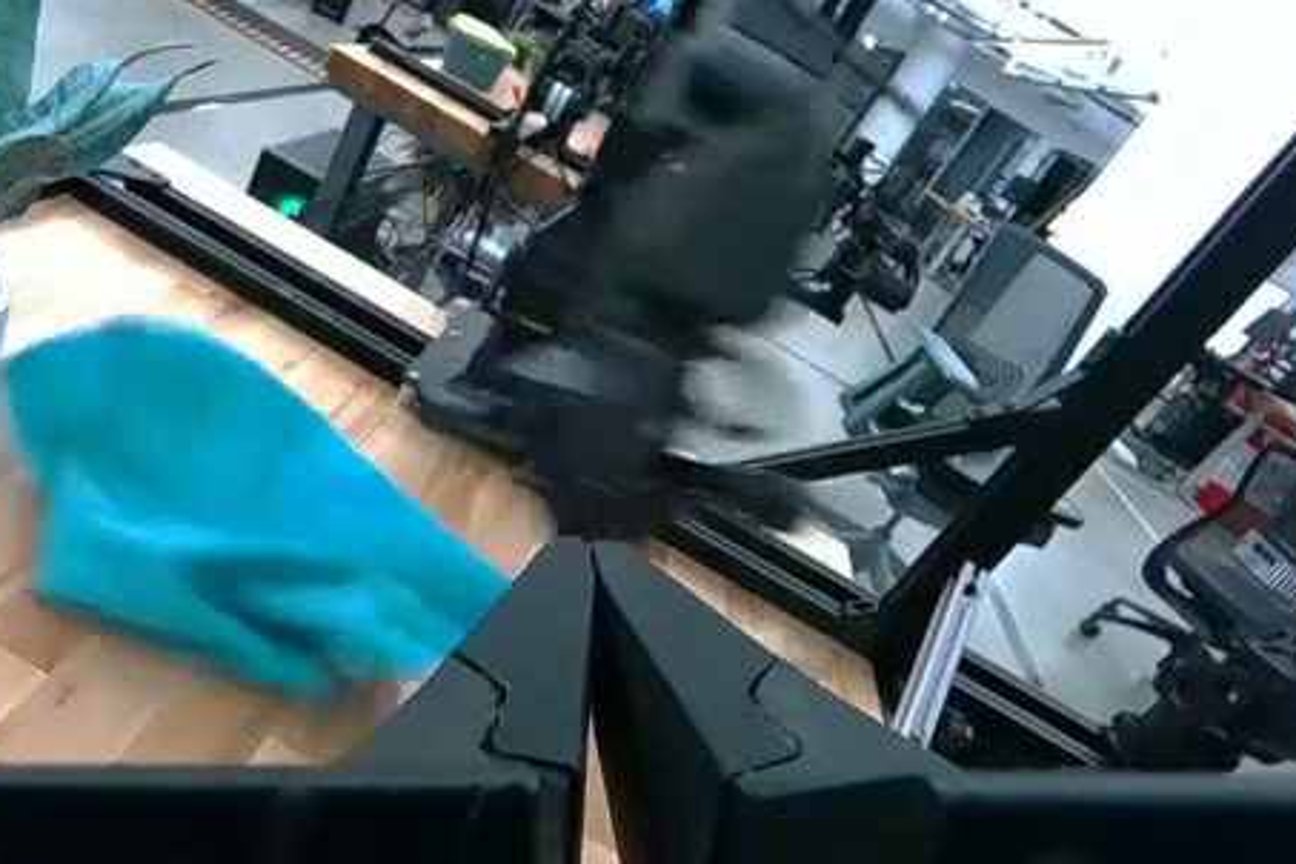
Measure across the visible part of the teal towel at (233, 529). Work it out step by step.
Physical span ≈ 13.7 cm
Opposite edges: (187, 648), (289, 390)
Apparent span = sqrt((289 - 187)^2 + (648 - 390)^2) = 277 px
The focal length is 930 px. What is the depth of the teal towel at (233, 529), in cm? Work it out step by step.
Distance = focal length * physical span / apparent span = 930 * 13.7 / 277 = 46.0 cm
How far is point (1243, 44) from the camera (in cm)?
365.8
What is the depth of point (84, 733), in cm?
36.7
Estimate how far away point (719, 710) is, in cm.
6.6
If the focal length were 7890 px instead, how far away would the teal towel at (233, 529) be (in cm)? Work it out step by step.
Distance = focal length * physical span / apparent span = 7890 * 13.7 / 277 = 390.2 cm
